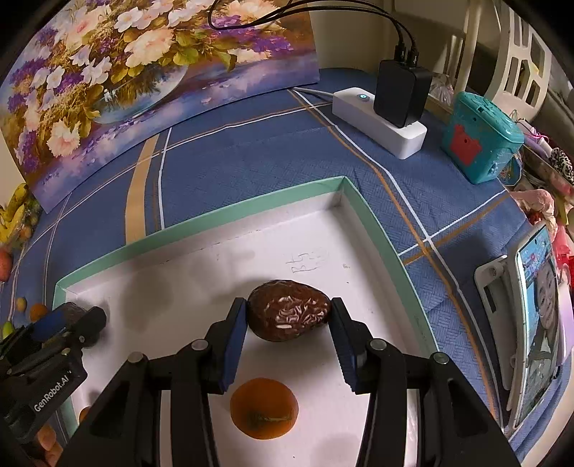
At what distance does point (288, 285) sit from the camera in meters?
0.112

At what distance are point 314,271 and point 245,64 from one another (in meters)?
0.306

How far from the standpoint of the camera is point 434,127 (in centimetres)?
22.1

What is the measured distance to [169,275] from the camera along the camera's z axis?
0.152 meters

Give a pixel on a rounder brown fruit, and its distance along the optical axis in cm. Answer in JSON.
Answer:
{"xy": [288, 311], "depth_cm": 10.4}

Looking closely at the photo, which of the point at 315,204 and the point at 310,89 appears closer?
the point at 315,204

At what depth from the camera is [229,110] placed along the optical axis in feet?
0.865

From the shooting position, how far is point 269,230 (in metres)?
0.162

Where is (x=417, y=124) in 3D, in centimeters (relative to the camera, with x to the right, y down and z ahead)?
(14.1, -13.1, 17.8)

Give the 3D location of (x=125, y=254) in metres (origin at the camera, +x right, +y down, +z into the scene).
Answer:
(-0.128, 0.006, 0.141)

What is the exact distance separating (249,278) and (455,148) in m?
0.254

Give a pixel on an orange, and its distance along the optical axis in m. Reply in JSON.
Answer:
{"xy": [263, 408], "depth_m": 0.082}

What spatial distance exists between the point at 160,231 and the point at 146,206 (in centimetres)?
7.4

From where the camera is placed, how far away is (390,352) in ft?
0.224

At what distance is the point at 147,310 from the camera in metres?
0.140

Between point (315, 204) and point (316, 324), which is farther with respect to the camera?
point (315, 204)

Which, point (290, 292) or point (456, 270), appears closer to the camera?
point (290, 292)

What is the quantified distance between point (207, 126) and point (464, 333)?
13.74 inches

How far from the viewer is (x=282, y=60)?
24.6 cm
